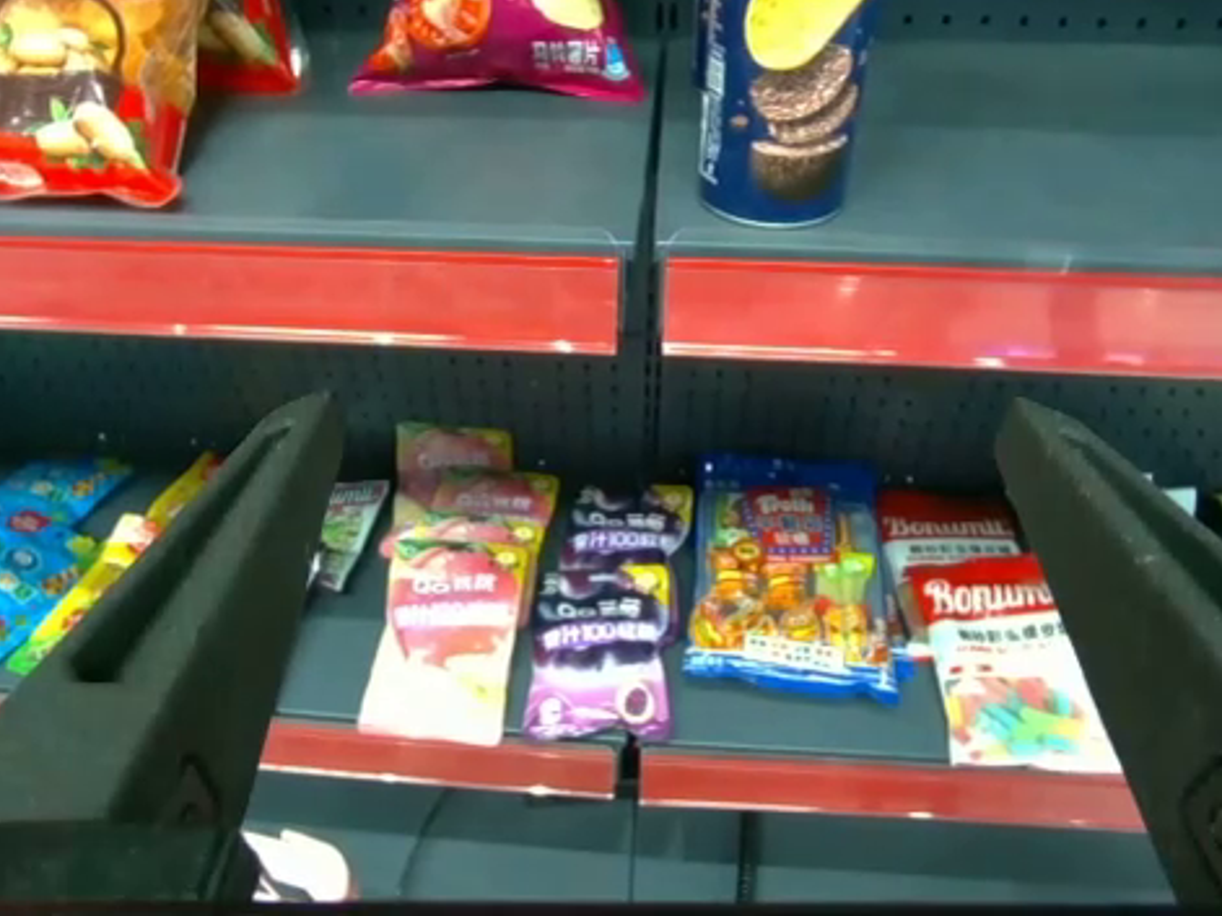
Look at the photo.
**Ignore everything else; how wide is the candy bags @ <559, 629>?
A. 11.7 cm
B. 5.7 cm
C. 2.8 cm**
A

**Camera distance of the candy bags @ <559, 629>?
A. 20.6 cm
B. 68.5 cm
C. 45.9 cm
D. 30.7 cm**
B

